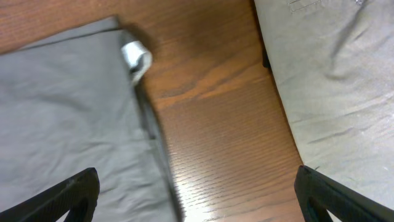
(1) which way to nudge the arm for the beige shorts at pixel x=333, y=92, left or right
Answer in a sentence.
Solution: Horizontally, the beige shorts at pixel x=333, y=92 is offset from the gripper to the right.
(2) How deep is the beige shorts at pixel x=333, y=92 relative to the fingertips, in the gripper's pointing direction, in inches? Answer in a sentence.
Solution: Along the tool axis, the beige shorts at pixel x=333, y=92 sits beyond the tool tip by 5.8 in.
